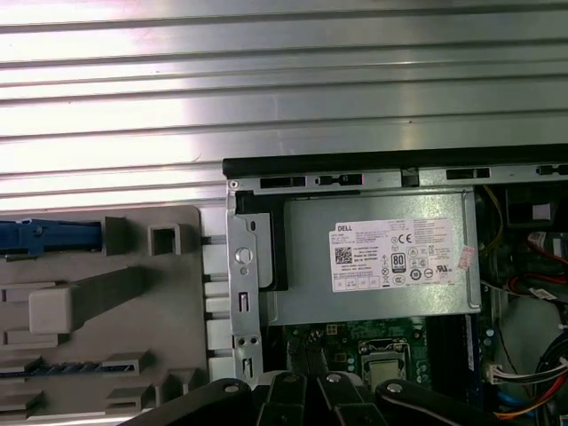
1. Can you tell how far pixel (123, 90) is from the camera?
Approx. 37.4 cm
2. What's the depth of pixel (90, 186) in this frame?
Approx. 37.0 cm
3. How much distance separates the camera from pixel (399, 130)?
Approx. 37.9 cm
